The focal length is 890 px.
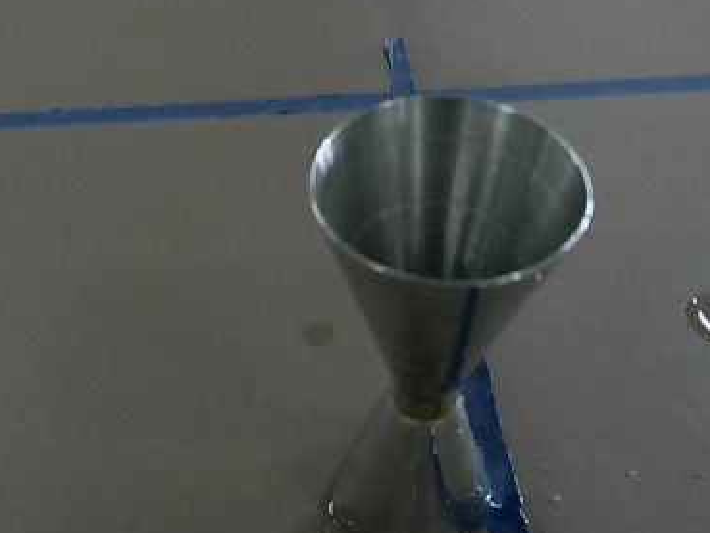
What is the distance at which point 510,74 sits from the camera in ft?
1.188

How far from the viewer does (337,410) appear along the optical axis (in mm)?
256

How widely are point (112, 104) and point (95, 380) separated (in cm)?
12.8

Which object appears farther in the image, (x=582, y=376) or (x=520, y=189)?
(x=582, y=376)

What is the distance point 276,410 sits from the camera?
25.6 cm

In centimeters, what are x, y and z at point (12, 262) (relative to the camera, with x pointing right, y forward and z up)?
(-11.2, 29.1, 0.1)

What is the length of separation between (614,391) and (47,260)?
182 mm

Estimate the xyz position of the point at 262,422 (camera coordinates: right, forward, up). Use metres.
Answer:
(-0.026, 0.253, -0.044)

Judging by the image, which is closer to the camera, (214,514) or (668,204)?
(214,514)

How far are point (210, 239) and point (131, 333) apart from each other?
0.144 feet

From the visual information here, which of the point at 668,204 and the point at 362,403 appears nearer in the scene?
the point at 362,403

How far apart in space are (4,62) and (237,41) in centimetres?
9.5

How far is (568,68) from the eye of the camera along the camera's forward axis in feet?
1.200

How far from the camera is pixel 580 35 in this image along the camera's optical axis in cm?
38.2

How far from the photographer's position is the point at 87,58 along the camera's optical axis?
36.5 centimetres

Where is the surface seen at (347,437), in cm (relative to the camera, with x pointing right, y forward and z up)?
(-0.2, 25.0, -4.7)

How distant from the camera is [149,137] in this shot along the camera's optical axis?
33.3 cm

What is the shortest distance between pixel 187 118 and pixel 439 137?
0.191 meters

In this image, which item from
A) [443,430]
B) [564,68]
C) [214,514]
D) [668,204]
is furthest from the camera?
[564,68]

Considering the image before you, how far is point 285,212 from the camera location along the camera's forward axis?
1.012 ft

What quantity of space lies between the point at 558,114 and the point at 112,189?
17.1 cm

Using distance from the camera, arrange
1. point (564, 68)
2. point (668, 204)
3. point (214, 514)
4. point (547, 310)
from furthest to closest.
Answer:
1. point (564, 68)
2. point (668, 204)
3. point (547, 310)
4. point (214, 514)

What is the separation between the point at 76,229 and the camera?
0.988 ft
